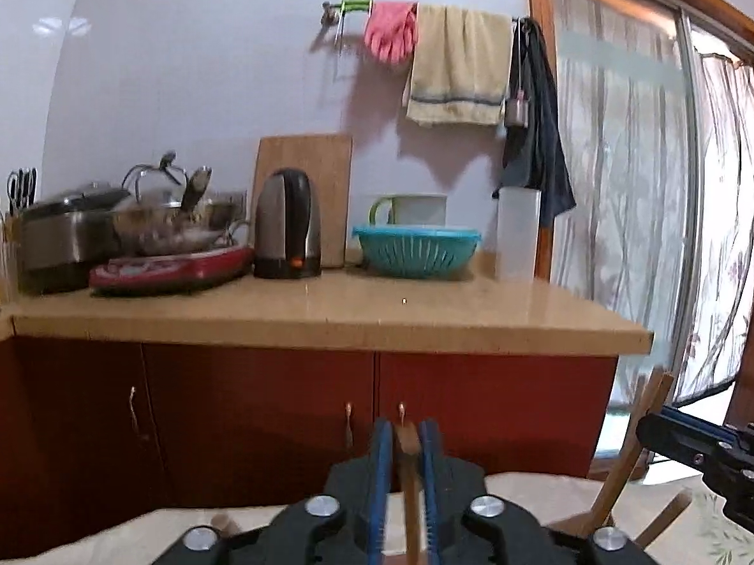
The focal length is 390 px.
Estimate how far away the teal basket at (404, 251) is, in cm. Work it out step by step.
Actual size ≈ 23.1 cm
Opposite edges: (362, 249), (473, 255)
Apparent size = √((473 - 362)² + (255 - 249)²) = 111 px
Distance from the camera = focal length · actual size / apparent size = 390 · 23.1 / 111 = 81.2 cm
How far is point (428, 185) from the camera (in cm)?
98.2
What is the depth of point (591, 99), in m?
1.103
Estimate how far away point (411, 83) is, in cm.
83.9
